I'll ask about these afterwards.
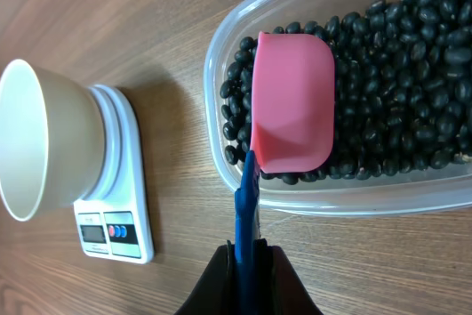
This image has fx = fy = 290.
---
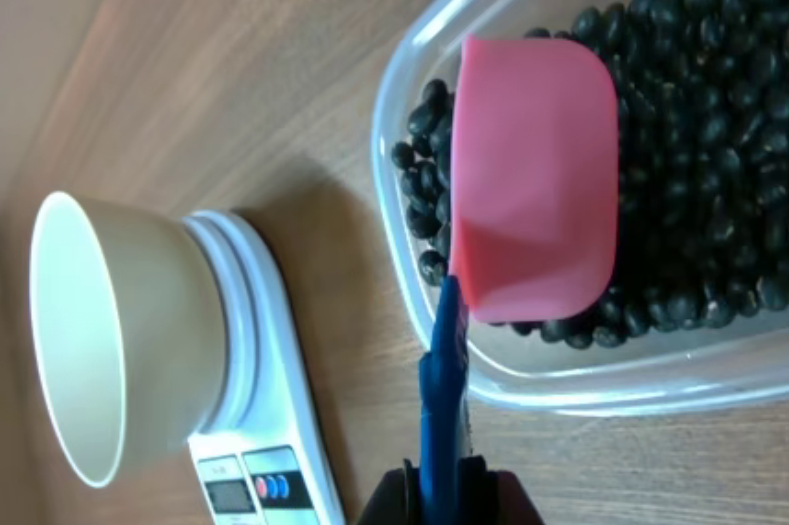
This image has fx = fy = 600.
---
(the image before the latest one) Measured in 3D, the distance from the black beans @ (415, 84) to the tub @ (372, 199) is 7.2 centimetres.
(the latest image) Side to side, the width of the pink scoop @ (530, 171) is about 3.7 centimetres.
